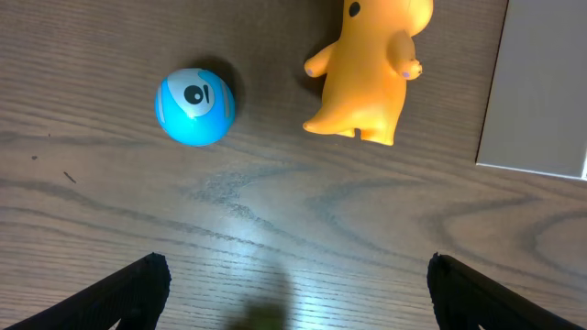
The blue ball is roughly 0.056 meters across.
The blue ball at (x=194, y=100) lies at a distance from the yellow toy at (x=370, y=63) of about 0.123 meters.
